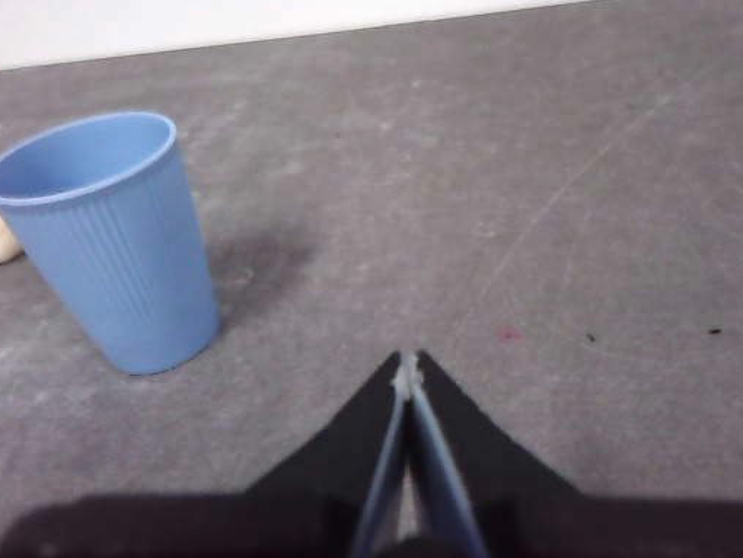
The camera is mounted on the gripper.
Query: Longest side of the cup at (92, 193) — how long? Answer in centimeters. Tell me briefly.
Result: It's 11.9 centimeters long.
